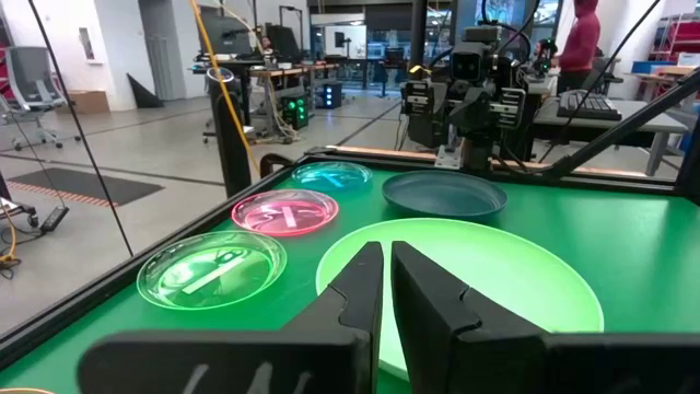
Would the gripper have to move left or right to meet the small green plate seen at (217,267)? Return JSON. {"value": "left"}
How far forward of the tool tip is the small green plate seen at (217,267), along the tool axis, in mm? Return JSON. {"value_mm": 260}
